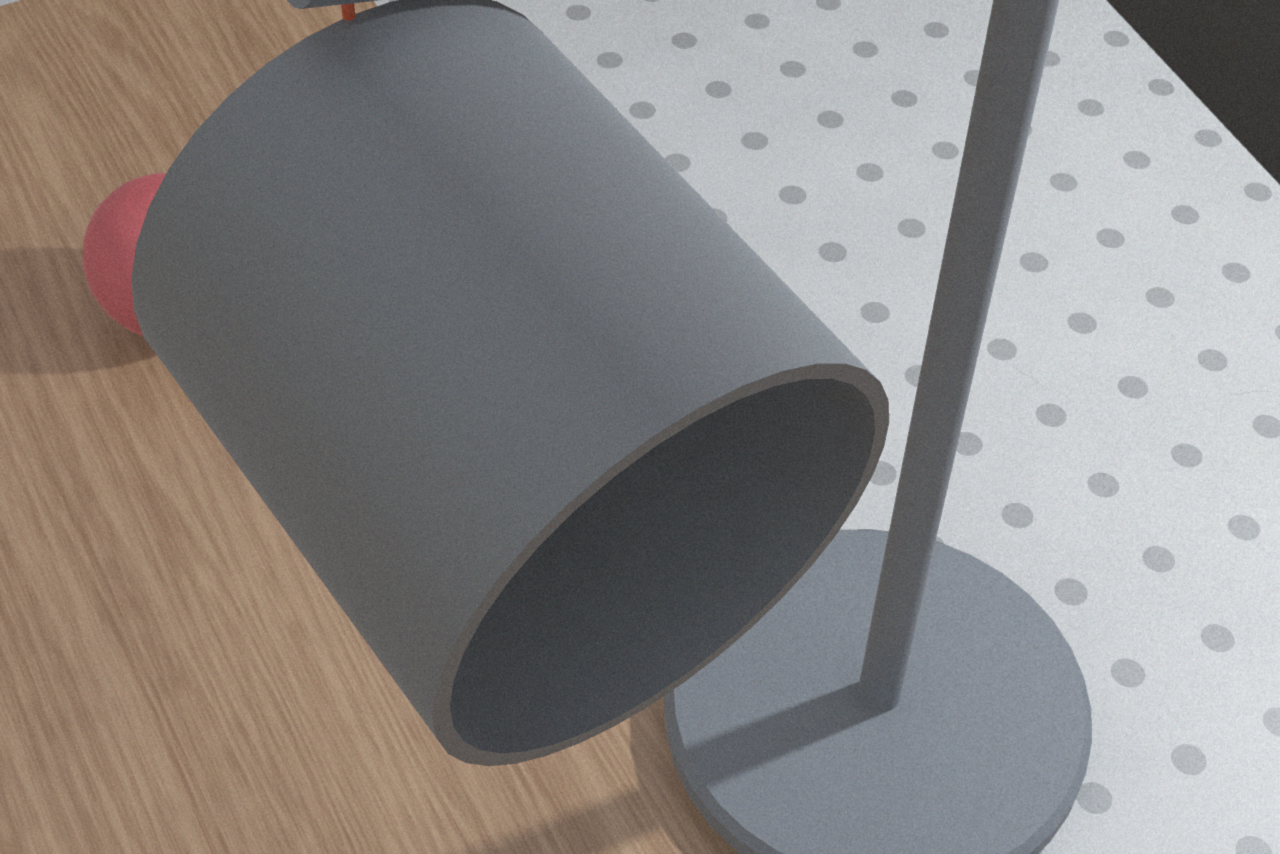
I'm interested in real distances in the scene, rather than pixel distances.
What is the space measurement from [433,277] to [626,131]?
0.049 meters

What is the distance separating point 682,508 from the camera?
341 millimetres

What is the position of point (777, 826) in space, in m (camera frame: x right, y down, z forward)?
(0.043, 0.125, 0.604)

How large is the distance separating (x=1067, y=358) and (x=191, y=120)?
1.264 feet

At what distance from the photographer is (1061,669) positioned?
2.112 ft

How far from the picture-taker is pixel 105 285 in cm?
71.3

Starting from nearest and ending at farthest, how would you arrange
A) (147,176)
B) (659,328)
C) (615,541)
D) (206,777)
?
(659,328) → (615,541) → (206,777) → (147,176)

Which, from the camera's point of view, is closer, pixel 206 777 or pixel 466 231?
pixel 466 231

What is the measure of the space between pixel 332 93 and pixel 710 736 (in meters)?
0.373

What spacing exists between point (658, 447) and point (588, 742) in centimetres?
31.0

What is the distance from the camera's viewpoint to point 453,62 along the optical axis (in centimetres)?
29.6

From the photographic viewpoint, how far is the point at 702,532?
339 mm

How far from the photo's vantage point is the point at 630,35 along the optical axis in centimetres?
87.8

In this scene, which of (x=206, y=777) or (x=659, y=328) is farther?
(x=206, y=777)

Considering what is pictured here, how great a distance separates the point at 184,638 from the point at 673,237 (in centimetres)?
42.4

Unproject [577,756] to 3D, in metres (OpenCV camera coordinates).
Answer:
(-0.021, 0.109, 0.635)

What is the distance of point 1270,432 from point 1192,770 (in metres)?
0.157

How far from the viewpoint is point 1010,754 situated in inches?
24.51

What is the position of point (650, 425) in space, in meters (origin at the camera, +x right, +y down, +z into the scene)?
(0.001, 0.000, 0.258)

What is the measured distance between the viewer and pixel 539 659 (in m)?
0.328

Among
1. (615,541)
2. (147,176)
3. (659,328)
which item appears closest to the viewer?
(659,328)

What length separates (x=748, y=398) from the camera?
1.090ft

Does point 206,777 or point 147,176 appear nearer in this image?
point 206,777
